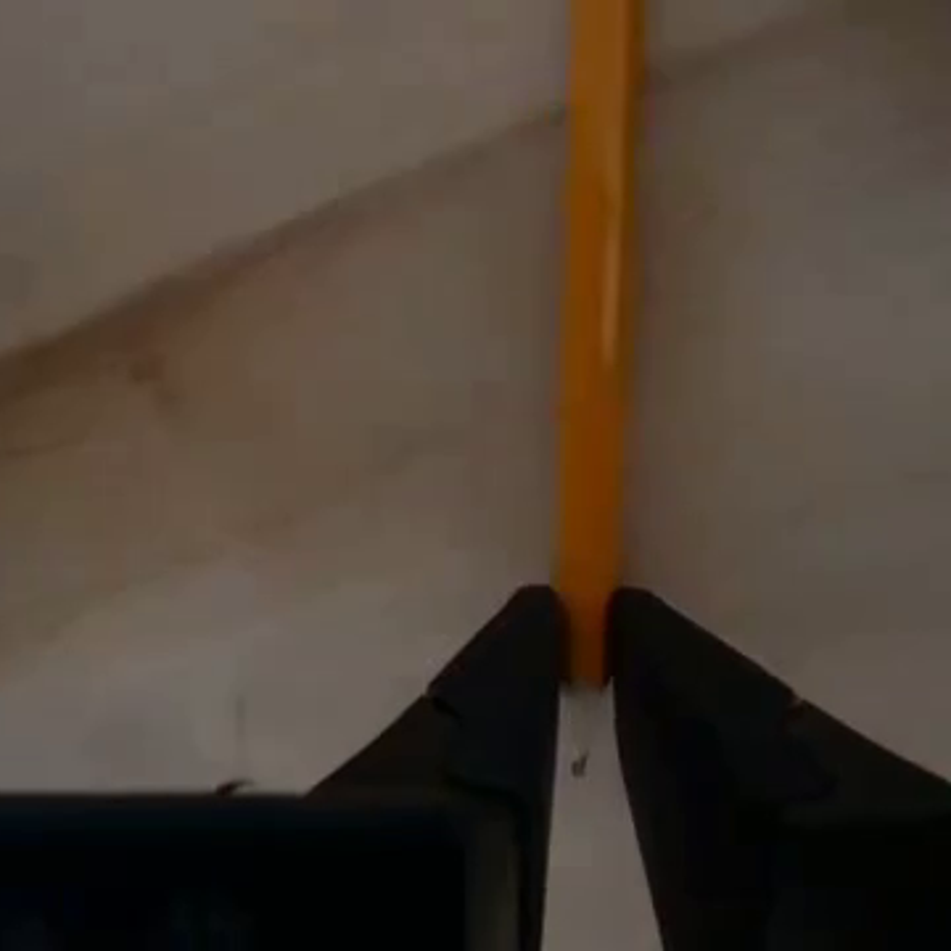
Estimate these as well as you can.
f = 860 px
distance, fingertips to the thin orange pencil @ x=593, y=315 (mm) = 40
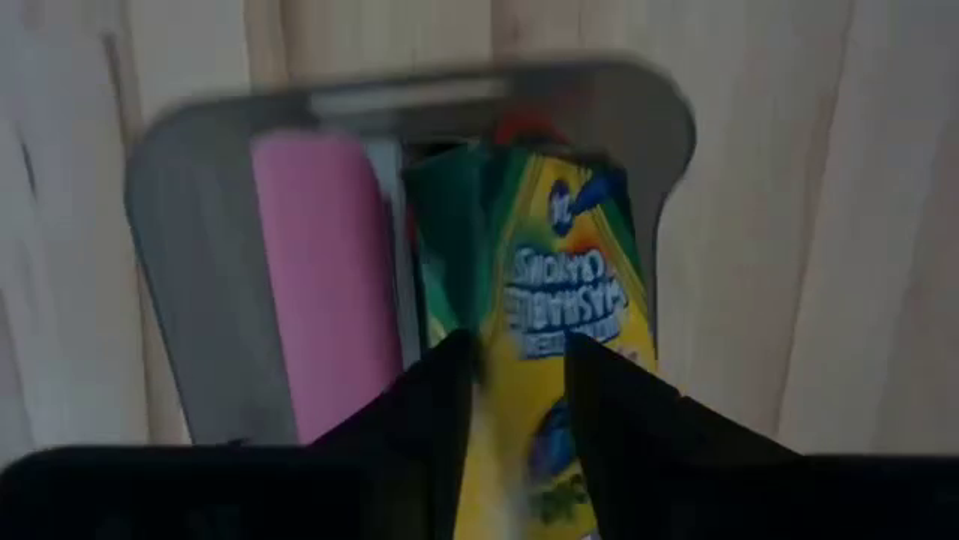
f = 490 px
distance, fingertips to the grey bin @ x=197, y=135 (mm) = 163
